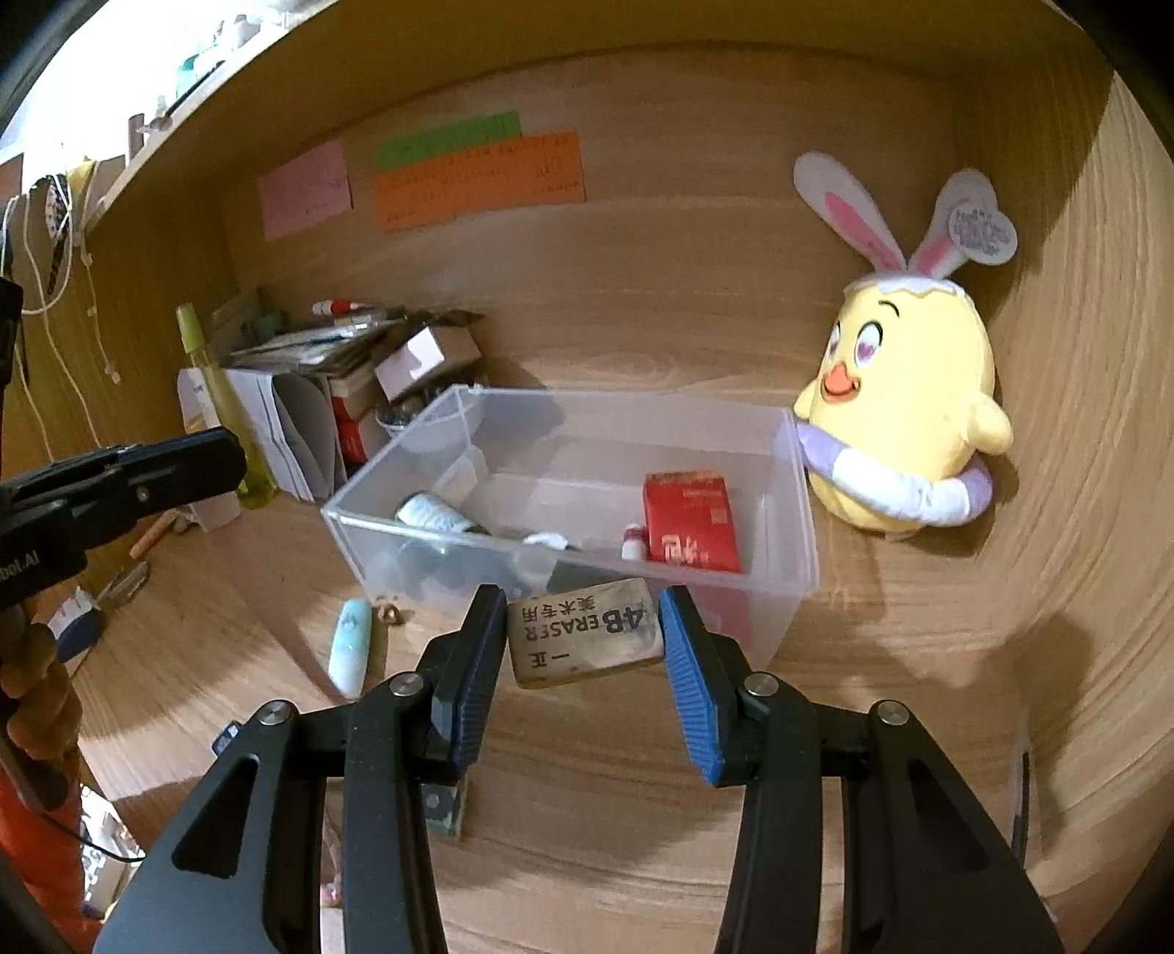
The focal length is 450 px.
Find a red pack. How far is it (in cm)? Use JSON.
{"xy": [687, 505], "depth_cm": 28.7}
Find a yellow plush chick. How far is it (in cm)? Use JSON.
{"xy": [902, 389], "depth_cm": 20.5}
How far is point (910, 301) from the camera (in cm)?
20.1
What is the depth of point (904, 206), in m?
0.237
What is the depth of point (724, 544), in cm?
26.8
